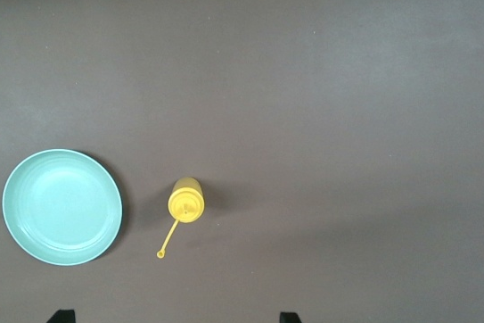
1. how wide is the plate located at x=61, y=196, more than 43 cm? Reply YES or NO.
NO.
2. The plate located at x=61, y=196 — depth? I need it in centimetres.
The plate located at x=61, y=196 appears at a camera distance of 58.8 cm.
